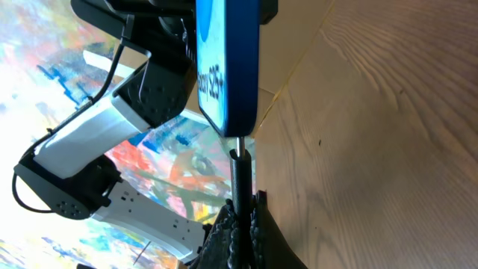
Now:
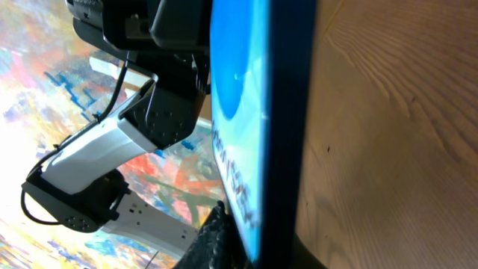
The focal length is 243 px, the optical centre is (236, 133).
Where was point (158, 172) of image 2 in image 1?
[153, 168]
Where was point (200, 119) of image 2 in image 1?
[193, 113]
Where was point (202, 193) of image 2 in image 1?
[196, 188]
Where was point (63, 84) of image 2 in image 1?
[57, 78]
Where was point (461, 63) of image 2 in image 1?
[447, 55]
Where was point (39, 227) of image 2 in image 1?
[32, 223]
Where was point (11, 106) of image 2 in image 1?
[4, 100]
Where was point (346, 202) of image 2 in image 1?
[335, 194]
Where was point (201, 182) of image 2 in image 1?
[195, 178]
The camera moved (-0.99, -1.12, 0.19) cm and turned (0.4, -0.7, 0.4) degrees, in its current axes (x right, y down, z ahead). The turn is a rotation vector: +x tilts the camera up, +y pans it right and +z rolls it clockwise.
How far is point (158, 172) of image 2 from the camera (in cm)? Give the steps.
In image 1: (153, 168)
Lens distortion: small
Without the rotation = (153, 168) rotated by (-0.4, 0.7, -0.4) degrees = (156, 170)
Shift in x = 156 - 158 = -2 px, too small to triangulate
Depth ≈ 115.4 cm
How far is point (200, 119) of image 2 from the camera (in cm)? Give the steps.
In image 1: (193, 113)
Lens distortion: small
Without the rotation = (193, 113) rotated by (-0.4, 0.7, -0.4) degrees = (196, 115)
Shift in x = 196 - 200 = -4 px, too small to triangulate
Depth ≈ 96.8 cm
